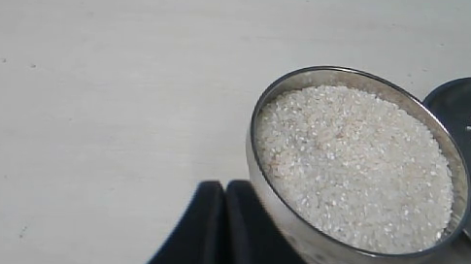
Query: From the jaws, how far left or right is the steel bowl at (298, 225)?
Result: 3.9 centimeters to the right
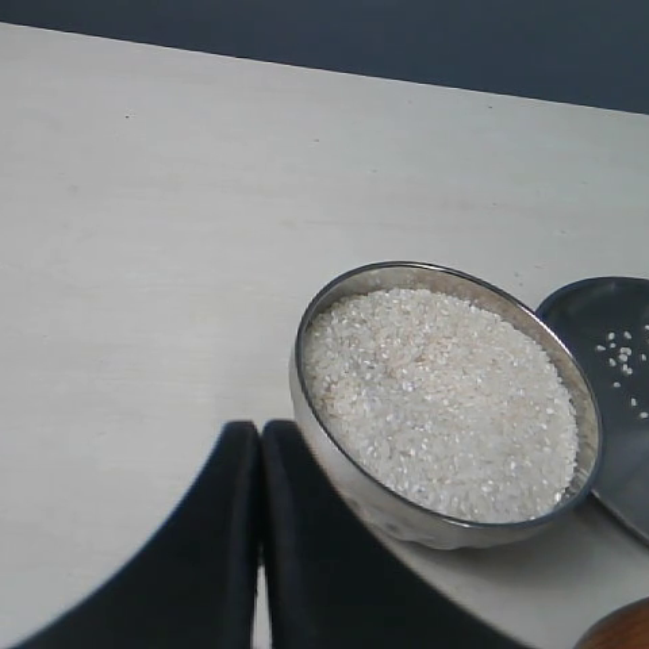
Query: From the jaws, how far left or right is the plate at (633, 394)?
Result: 21.4 centimeters to the right
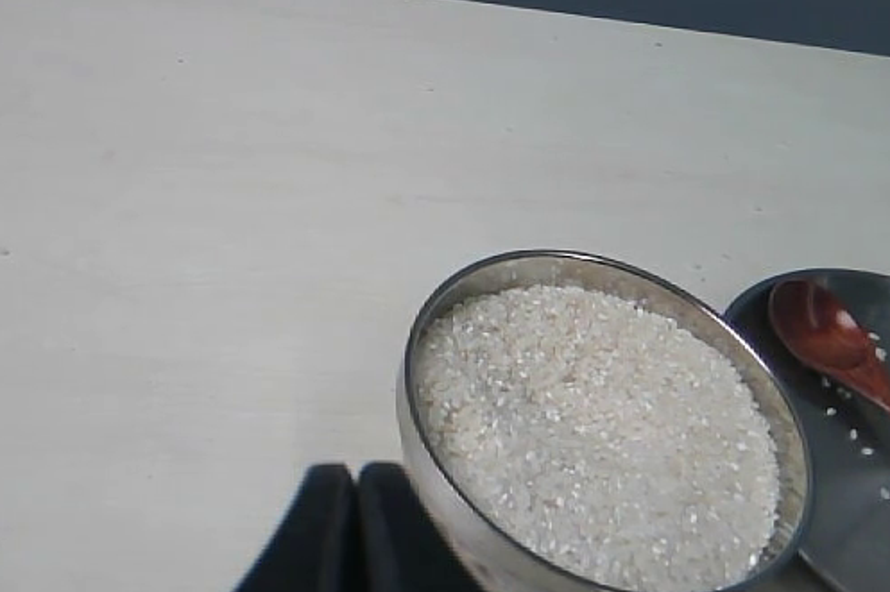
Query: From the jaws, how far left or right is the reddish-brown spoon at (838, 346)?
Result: 21.9 centimeters to the right
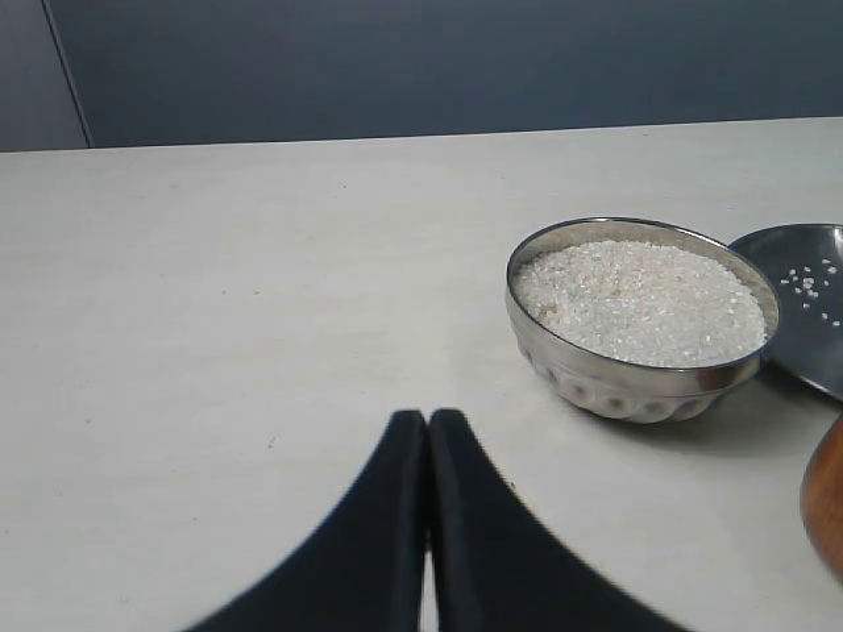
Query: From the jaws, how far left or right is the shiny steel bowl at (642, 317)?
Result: 11.2 centimeters to the right
